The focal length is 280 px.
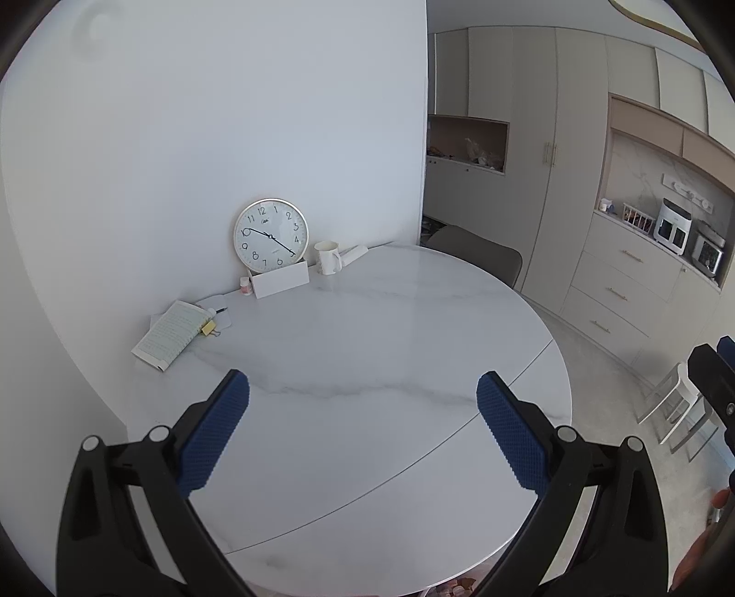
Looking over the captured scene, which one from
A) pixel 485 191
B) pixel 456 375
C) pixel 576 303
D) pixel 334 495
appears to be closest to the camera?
pixel 334 495

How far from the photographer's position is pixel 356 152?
0.92 meters

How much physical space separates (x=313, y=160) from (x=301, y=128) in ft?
0.40

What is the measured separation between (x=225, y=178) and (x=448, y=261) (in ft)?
2.84

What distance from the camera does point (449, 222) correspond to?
8.435 feet

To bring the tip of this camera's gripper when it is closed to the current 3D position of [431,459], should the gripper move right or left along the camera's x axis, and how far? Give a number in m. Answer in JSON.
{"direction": "right", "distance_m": 0.133}

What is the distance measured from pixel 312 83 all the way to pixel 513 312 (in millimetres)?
986

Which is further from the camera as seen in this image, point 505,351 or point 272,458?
point 505,351

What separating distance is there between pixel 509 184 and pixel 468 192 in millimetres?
451

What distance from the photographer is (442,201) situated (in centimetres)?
256.1

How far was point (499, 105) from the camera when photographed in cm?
159.3

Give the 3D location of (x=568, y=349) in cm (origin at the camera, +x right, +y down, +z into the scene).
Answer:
(148.7, 35.3, 155.5)

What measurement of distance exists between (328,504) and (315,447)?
119 mm

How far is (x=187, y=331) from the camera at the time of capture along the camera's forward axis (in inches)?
27.30

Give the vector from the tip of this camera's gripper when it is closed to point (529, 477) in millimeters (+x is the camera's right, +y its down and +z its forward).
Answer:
(51, 18, -72)

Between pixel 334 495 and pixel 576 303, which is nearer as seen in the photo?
pixel 334 495

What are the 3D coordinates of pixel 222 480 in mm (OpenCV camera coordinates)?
(-254, 335, 394)

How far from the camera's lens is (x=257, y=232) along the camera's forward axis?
0.84 m

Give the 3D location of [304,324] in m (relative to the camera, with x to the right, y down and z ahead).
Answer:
(-0.151, 0.069, 0.764)

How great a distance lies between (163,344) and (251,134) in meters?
0.68

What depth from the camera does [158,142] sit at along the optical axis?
0.55 metres

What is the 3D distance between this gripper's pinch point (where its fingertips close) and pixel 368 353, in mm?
554

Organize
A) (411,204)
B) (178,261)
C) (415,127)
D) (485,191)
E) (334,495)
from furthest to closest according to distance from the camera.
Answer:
1. (485,191)
2. (411,204)
3. (415,127)
4. (178,261)
5. (334,495)

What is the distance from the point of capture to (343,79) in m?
0.74

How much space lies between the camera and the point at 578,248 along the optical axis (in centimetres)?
152.0

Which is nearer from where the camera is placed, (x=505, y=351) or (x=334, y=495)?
(x=334, y=495)

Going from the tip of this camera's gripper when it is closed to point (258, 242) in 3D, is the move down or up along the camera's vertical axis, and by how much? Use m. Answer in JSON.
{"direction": "up", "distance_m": 0.222}
